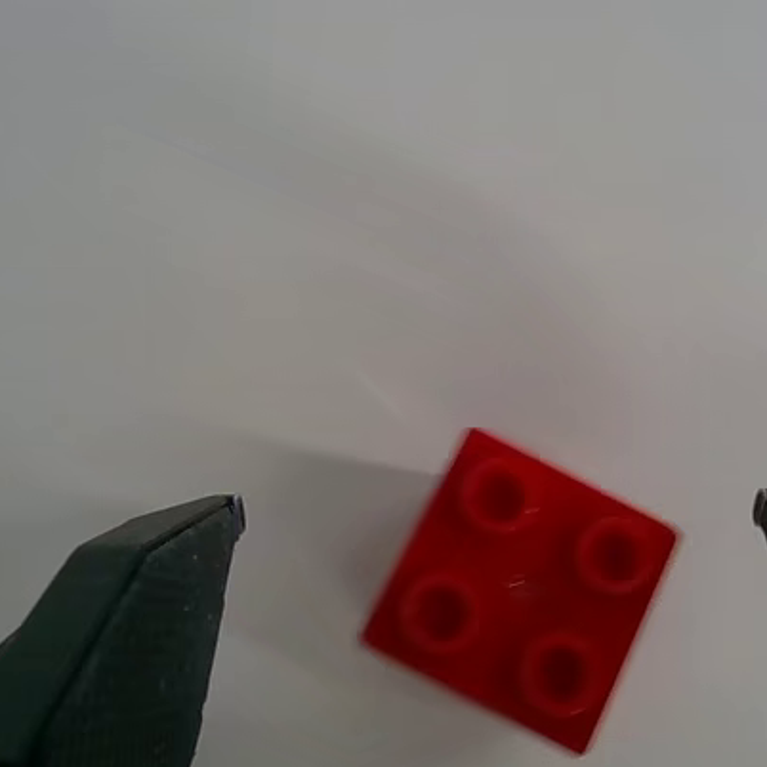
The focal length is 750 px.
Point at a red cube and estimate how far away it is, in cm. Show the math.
Location: (521, 586)
Opposite edges: (413, 532), (632, 645)
Size in pixels = √((632 − 413)² + (645 − 532)²) = 246 px
Actual size ≈ 3.3 cm
Depth = focal length × actual size ÷ size in pixels = 750 × 3.3 ÷ 246 = 10.1 cm
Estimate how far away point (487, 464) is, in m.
0.102
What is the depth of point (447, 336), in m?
0.136
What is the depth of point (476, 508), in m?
0.101
